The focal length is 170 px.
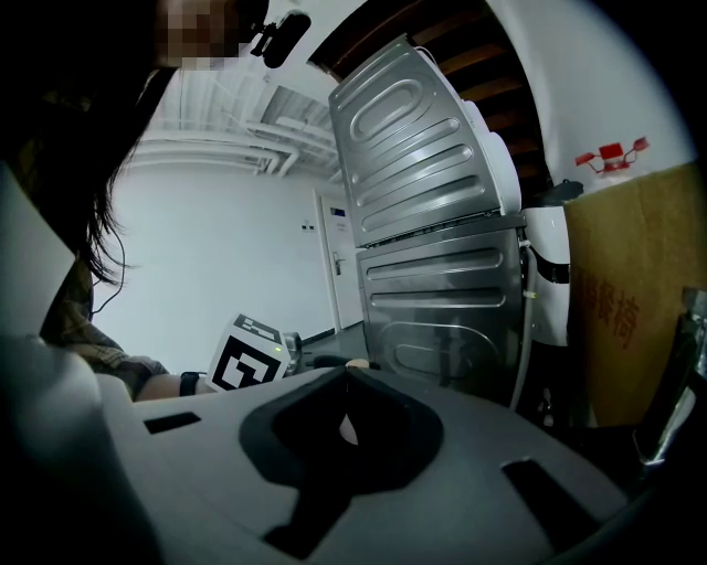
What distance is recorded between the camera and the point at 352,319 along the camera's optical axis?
239.7 centimetres

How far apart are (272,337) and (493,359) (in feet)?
1.579

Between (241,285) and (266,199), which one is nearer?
(241,285)

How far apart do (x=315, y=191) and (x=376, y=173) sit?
1961mm

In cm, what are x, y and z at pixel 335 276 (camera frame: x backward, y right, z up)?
(-223.5, -22.2, 10.4)

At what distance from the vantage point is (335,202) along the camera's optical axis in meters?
2.312

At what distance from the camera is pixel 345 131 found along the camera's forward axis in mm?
531

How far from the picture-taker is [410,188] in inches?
16.42

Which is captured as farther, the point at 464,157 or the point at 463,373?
the point at 463,373

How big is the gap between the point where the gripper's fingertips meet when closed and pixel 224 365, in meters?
0.106

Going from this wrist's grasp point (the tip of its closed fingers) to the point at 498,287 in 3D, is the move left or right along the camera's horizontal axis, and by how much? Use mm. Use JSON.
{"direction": "right", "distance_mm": 339}

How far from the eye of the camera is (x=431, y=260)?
0.417 meters

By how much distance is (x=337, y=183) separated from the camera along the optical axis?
2.375 metres

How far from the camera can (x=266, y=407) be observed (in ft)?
0.185

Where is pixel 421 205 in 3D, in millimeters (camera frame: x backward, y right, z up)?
(-406, 187, 211)

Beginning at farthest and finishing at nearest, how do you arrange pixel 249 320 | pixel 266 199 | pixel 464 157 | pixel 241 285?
pixel 266 199 > pixel 241 285 > pixel 464 157 > pixel 249 320

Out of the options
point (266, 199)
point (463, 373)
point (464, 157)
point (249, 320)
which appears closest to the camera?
point (249, 320)

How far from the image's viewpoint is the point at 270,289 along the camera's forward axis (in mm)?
1698

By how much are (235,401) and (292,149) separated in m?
2.124

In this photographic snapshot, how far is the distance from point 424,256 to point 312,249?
71.10 inches

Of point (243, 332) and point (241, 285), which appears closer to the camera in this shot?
point (243, 332)

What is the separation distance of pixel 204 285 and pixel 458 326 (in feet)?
6.193

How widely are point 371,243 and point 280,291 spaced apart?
150.6cm

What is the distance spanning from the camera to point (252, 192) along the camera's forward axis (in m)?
1.591

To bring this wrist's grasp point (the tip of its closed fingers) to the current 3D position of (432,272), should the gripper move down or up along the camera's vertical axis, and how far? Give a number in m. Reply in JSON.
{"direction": "up", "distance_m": 0.085}

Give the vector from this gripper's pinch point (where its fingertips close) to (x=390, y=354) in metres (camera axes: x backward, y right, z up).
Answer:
(-0.454, 0.145, -0.199)

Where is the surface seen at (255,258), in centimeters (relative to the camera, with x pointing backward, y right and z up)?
(-161.2, -101.1, 26.8)
